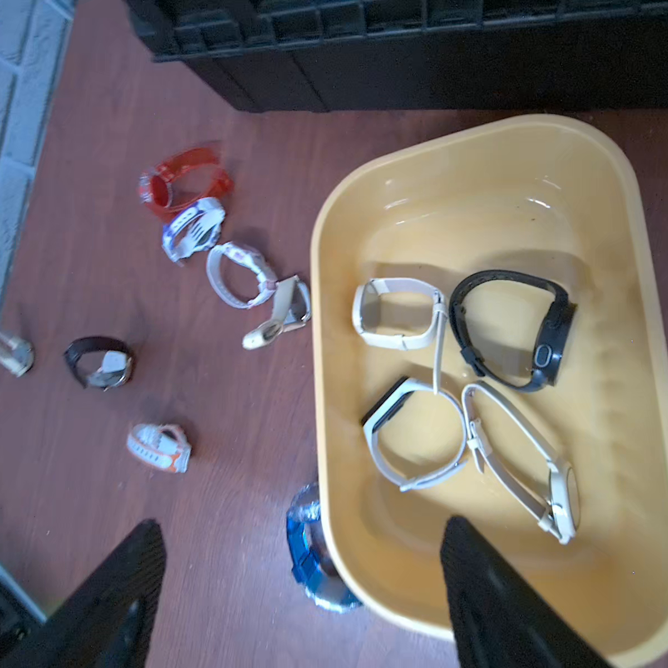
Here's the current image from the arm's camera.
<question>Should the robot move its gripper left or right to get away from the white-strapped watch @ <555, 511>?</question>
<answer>Left.</answer>
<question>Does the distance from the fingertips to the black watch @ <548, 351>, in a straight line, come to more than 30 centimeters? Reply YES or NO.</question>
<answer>NO.</answer>
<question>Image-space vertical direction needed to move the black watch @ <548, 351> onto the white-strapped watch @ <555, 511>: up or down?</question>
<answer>Down.</answer>
